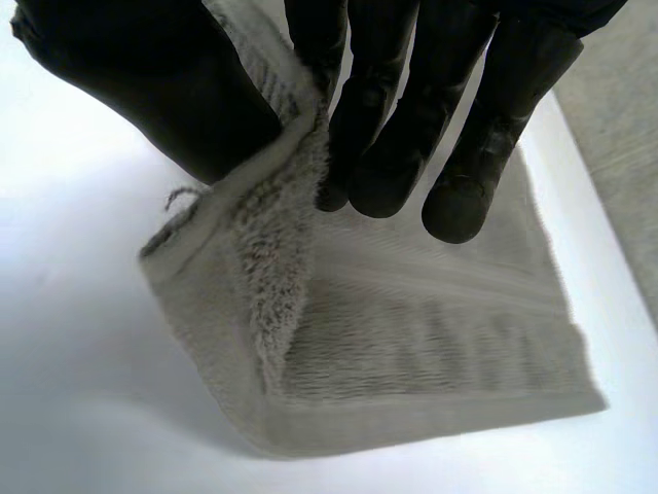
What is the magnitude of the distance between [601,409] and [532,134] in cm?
33.7

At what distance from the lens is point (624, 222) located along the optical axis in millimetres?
556

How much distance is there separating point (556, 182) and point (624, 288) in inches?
6.30

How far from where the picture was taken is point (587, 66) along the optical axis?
24.62 inches

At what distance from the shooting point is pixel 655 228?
1.732ft

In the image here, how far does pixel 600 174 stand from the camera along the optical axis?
0.589 m

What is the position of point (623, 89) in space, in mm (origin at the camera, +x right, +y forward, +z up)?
(432, 581, 224)

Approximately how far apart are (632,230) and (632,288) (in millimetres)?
83

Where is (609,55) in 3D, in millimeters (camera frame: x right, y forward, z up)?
(427, 603, 283)

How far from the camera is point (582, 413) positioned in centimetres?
35.5

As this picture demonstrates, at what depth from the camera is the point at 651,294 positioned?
1.708ft

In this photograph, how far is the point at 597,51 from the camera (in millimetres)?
617

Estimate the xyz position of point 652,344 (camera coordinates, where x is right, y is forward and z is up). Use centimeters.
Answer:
(40.0, 49.1, -12.3)

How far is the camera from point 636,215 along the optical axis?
547mm

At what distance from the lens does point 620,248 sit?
55.3 centimetres

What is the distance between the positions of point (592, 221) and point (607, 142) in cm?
14.0

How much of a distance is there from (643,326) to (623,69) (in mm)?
370
